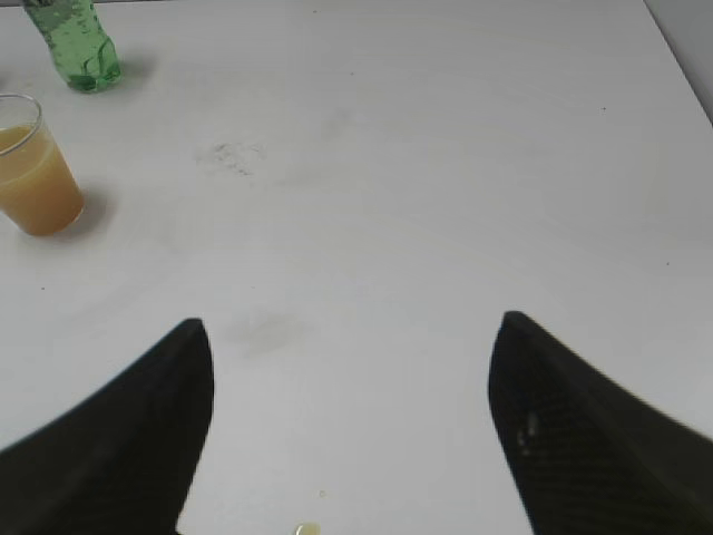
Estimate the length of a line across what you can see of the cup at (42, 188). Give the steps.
Actual size ≈ 9.4 cm
Opposite edges: (42, 116), (42, 235)
Size in the image = 235 − 116 = 119 px
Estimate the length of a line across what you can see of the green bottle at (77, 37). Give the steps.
Actual size ≈ 5.3 cm
Opposite edges: (50, 52), (100, 25)
Size in the image = √((100 − 50)² + (52 − 25)²) = 57 px
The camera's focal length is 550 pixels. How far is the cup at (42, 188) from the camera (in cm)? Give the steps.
Depth = focal length × actual size / size in the image = 550 × 9.4 / 119 = 43.4 cm
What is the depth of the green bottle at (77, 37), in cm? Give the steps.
Depth = focal length × actual size / size in the image = 550 × 5.3 / 57 = 51.1 cm
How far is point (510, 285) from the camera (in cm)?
39.1
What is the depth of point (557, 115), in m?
0.50
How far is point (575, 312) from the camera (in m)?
0.38
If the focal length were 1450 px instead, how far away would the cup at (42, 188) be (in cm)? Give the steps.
Depth = focal length × actual size / size in the image = 1450 × 9.4 / 119 = 114.5 cm
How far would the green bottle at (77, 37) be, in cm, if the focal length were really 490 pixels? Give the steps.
Depth = focal length × actual size / size in the image = 490 × 5.3 / 57 = 45.6 cm
